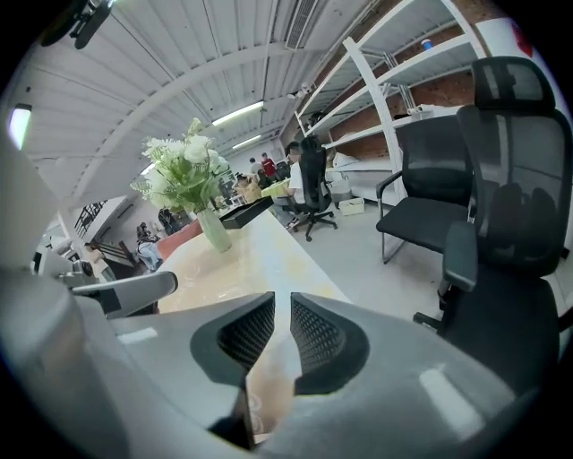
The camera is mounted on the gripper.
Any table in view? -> yes
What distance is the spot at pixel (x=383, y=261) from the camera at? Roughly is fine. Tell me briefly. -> 91 cm from the camera.
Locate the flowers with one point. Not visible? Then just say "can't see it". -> (x=184, y=175)
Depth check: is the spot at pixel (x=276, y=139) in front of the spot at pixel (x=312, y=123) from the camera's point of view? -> no
